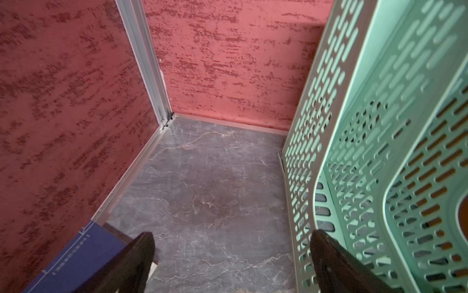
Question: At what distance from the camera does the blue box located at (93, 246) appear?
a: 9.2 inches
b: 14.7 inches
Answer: a

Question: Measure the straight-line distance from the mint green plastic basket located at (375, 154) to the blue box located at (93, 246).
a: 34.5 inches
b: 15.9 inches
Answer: b

